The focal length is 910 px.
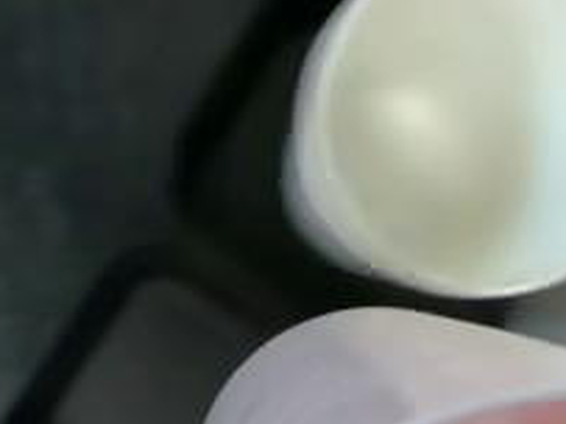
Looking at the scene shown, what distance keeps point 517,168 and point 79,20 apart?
0.14 metres

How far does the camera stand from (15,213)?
0.877 ft

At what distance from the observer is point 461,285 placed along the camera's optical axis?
19.8 cm

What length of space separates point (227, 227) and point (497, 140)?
0.302 feet

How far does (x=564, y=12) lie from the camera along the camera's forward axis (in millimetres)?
207

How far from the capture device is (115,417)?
26.4 centimetres

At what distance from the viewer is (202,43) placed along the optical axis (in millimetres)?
288

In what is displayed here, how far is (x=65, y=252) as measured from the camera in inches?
10.59

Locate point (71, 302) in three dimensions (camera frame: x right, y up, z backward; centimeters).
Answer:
(-6.4, -2.7, -26.7)

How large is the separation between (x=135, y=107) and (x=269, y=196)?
0.163ft

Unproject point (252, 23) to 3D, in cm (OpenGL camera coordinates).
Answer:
(-1.1, 5.8, -29.2)

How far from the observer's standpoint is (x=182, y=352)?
26.9 cm

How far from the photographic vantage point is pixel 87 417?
0.862 feet

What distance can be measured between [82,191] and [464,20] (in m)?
0.12

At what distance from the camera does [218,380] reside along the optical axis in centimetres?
27.3

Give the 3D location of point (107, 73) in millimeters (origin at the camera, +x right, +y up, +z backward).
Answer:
(-55, 42, -280)

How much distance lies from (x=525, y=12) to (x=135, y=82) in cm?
12.0
